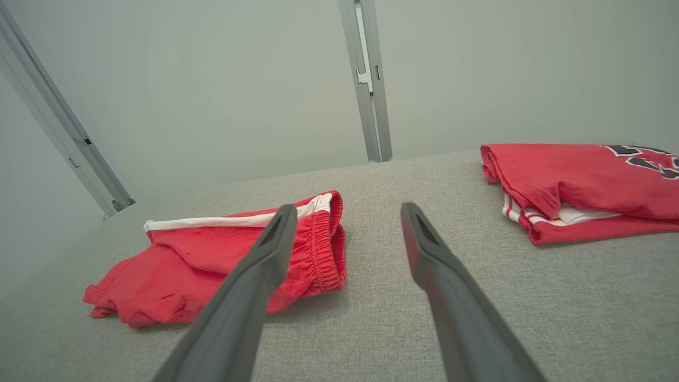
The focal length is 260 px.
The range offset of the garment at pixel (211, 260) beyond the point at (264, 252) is 18.8cm.
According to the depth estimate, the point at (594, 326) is 17.9cm from the camera.
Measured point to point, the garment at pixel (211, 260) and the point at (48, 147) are 90.2cm apart.
